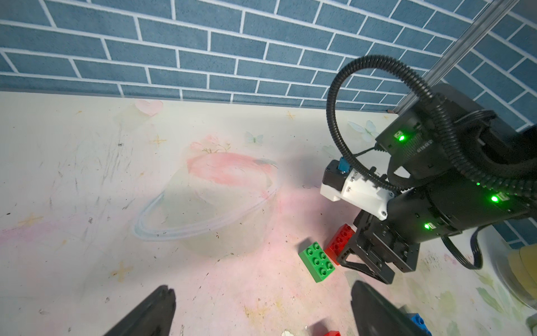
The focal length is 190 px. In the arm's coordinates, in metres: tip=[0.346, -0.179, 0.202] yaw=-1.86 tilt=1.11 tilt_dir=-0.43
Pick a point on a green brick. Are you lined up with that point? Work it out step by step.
Green brick: at (317, 262)
Where the gripper would land if it went straight down: (222, 310)
Error right in the picture ≈ 0.135 m
Error up in the picture ≈ 0.058 m
Picture right, in the arm's axes = (cos(yaw), sin(yaw)) = (cos(-1.86), sin(-1.86)) = (-0.285, -0.958)
Picture up, in the arm's axes = (-sin(yaw), cos(yaw)) = (0.958, -0.285)
Move = error right × picture right + error up × picture up = 0.135 × (-0.285, -0.958) + 0.058 × (0.958, -0.285) = (0.017, -0.146) m
Goal = tip + move = (0.346, -0.179) + (0.017, -0.146) = (0.363, -0.325) m
Distance to move = √(0.017² + (-0.146)²) = 0.147 m
Lined up (within 0.02 m)? 0.147 ≥ 0.02, so no
